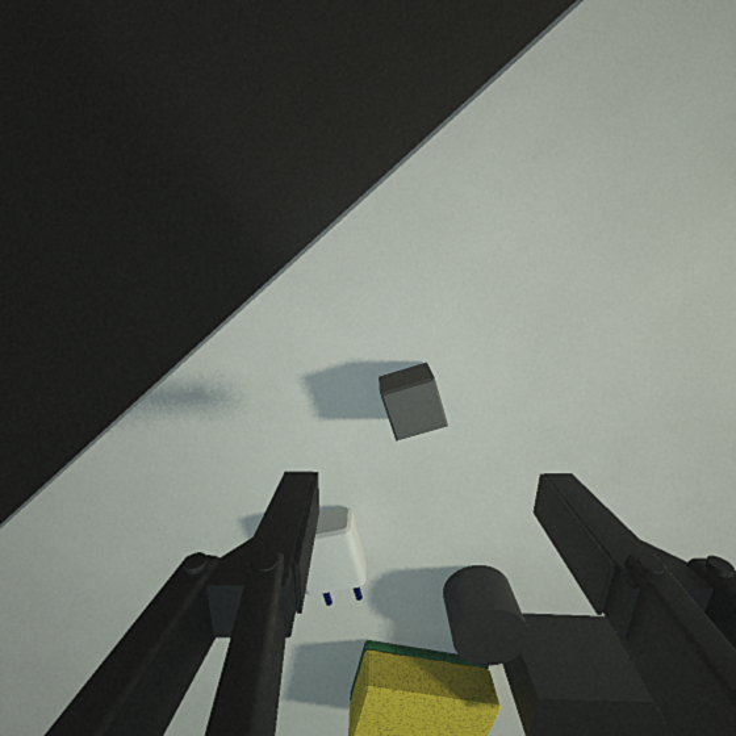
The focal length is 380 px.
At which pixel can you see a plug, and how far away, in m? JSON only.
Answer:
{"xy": [337, 556], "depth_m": 0.207}

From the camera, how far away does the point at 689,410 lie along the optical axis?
20.4 centimetres

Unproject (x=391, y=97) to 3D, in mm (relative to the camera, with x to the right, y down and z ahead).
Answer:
(56, -662, 920)

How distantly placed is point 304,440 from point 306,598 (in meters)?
0.115

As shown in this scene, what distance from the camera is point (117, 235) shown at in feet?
3.339

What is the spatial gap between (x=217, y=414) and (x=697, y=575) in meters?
0.198

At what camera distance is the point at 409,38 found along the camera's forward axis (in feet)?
2.900

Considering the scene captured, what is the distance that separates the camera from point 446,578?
0.785 ft

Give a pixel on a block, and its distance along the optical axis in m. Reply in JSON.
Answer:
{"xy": [412, 401], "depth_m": 0.174}

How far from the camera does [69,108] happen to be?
36.54 inches

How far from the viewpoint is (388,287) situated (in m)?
0.184

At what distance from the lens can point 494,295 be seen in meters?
0.185

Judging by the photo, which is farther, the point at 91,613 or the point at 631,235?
the point at 91,613

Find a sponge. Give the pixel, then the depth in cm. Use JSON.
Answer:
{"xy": [419, 694], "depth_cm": 22.9}

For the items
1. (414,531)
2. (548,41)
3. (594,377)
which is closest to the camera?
(548,41)

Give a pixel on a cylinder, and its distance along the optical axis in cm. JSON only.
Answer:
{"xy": [484, 615], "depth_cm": 20.8}

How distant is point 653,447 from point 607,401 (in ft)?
0.137

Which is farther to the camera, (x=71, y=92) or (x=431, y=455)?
(x=71, y=92)

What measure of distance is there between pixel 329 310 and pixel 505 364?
0.096m

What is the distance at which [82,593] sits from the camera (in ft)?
0.799

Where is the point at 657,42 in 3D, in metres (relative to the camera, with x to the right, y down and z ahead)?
(0.119, -0.134, 0.154)
